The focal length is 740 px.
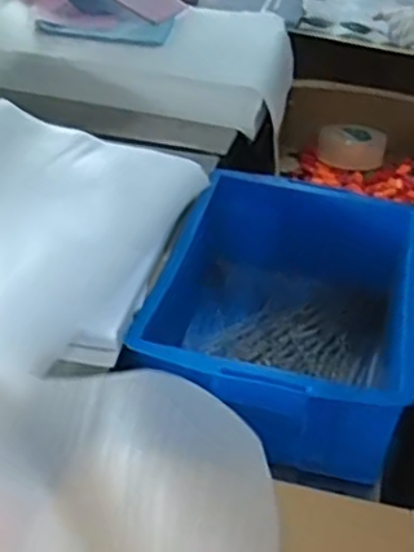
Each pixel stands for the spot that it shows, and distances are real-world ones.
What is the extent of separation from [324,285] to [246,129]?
0.306m

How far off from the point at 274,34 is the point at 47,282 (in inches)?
29.77

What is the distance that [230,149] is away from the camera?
4.147 feet

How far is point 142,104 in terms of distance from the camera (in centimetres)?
122.9

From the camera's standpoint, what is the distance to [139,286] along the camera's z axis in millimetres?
836

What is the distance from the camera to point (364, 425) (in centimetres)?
76.3

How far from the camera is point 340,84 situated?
1392 millimetres

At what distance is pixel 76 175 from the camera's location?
0.941 metres

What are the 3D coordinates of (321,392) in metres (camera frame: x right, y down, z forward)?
(0.114, 0.116, 0.723)

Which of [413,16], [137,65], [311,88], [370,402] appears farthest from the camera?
[413,16]

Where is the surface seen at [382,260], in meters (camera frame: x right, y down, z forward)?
(0.251, -0.021, 1.056)

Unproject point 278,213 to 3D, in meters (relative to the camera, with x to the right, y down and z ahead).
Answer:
(0.103, -0.087, 1.066)

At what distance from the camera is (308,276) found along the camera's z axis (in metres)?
1.080

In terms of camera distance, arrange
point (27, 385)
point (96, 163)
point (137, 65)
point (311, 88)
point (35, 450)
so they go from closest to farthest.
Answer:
point (35, 450)
point (27, 385)
point (96, 163)
point (137, 65)
point (311, 88)

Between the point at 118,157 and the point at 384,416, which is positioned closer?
the point at 384,416

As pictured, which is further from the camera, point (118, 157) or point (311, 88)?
point (311, 88)

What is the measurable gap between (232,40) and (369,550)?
951 mm

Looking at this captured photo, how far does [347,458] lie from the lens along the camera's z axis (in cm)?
80.2

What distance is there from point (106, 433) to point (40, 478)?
0.072m

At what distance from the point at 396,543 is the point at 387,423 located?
0.171m

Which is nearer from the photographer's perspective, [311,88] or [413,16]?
[311,88]

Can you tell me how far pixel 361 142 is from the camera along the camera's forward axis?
4.583 ft

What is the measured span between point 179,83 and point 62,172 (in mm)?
341
